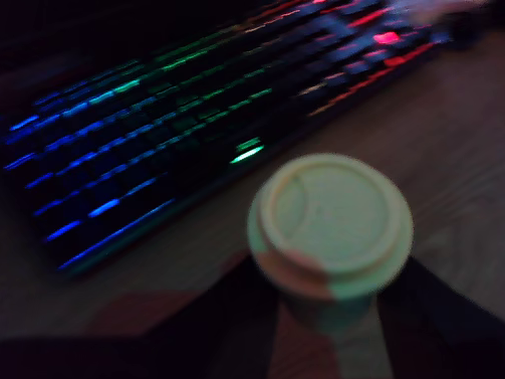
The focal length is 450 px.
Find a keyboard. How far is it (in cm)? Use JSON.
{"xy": [121, 149], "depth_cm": 28.4}
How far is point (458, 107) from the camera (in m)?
0.393
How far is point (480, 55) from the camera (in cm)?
44.2
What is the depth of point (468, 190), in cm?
33.5
